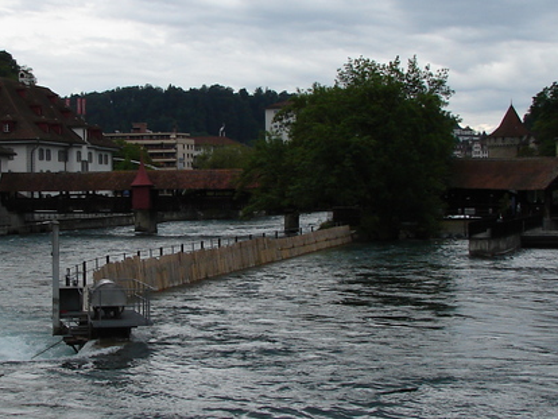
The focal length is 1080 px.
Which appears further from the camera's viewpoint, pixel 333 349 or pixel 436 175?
pixel 436 175

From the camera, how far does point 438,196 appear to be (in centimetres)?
6838

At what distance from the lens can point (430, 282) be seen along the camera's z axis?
35330 mm

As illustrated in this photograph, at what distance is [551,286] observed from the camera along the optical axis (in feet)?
113

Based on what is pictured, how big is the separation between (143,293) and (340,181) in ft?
118

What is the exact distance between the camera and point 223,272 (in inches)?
1470

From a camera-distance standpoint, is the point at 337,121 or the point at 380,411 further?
the point at 337,121

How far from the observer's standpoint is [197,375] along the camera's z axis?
17631mm

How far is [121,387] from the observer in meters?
16.6

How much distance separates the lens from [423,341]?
21709mm

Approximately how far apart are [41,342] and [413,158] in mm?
44927

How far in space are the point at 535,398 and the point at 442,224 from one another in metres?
53.3

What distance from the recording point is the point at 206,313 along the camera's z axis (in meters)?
26.2

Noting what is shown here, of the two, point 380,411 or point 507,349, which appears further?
point 507,349

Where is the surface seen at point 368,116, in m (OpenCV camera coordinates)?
(5.20, -5.46, 64.00)

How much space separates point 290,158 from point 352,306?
3921cm

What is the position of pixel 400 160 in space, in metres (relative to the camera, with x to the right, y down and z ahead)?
(6.99, -2.81, 63.36)

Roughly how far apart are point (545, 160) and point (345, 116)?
13.4 metres

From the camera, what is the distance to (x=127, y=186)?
250ft

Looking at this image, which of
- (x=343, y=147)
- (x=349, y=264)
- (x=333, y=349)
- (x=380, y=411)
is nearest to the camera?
(x=380, y=411)

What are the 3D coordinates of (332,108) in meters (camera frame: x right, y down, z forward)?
(3.18, -6.14, 65.95)

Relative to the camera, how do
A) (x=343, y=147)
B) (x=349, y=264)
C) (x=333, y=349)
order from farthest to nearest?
(x=343, y=147), (x=349, y=264), (x=333, y=349)

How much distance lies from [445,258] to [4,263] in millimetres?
18763
